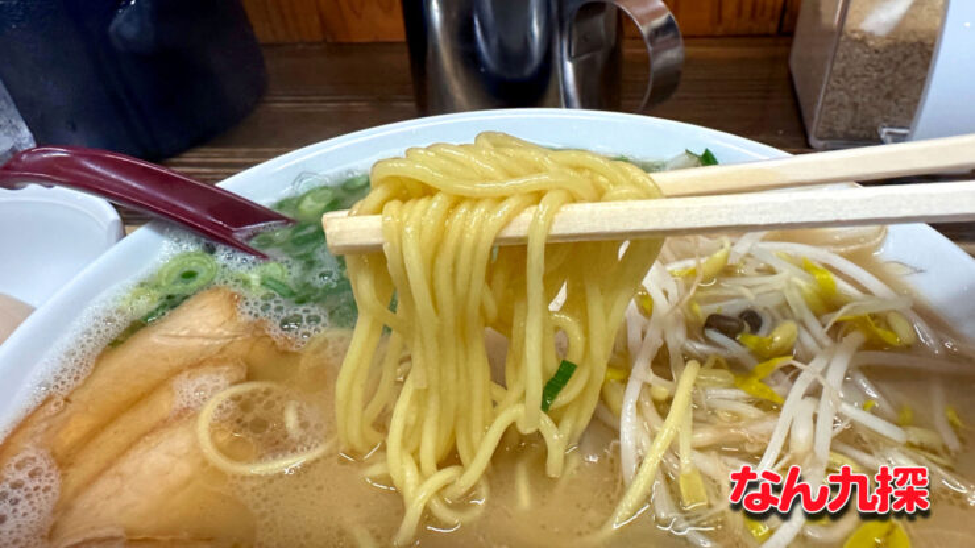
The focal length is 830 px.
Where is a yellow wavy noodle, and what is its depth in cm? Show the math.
Position in the image: (474, 299)
Opposite edges: (395, 540), (546, 149)
Span in pixels = sqrt((546 - 395)**2 + (540 - 149)**2) = 419 px
Physical span ~ 7.8 cm
Distance from the camera = focal length * physical span / span in pixels = 830 * 7.8 / 419 = 15.5 cm
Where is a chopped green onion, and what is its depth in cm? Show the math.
Position in the image: (186, 273)
Opposite edges: (156, 285), (215, 262)
Span in pixels = sqrt((215 - 156)**2 + (285 - 262)**2) = 63 px
Physical span ~ 1.5 cm
Distance from the camera = focal length * physical span / span in pixels = 830 * 1.5 / 63 = 19.8 cm
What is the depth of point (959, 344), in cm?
17.5
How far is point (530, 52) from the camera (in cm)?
24.4
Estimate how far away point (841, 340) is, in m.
0.18
